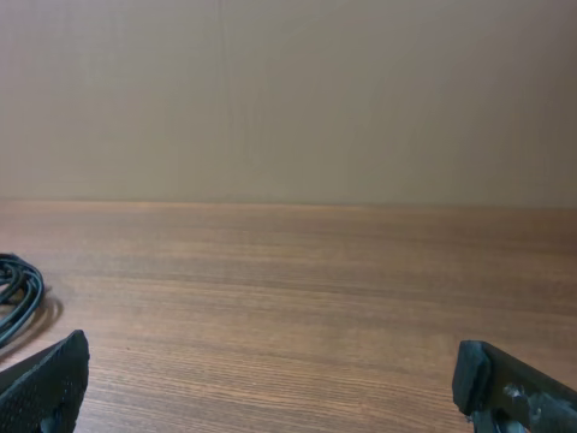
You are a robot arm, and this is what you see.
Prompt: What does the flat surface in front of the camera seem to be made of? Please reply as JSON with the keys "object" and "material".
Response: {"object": "flat surface", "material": "wood or wood-look laminate"}

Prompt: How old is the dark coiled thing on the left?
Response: Can't tell from a photo.

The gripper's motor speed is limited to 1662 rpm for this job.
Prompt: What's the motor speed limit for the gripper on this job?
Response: 1662 rpm

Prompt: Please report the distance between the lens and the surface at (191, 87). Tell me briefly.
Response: About 0.592 meters.

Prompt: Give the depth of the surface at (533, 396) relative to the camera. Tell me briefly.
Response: Around 0.072 meters.

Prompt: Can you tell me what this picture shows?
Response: It shows a mostly bare brown wood-grain surface against a plain pale wall, with a dark coiled cord at the left edge and dark gripper parts in the lower corners.

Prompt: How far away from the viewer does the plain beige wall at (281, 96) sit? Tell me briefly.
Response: Estimated at 0.575 meters.

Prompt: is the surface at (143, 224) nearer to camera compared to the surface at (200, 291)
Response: nope

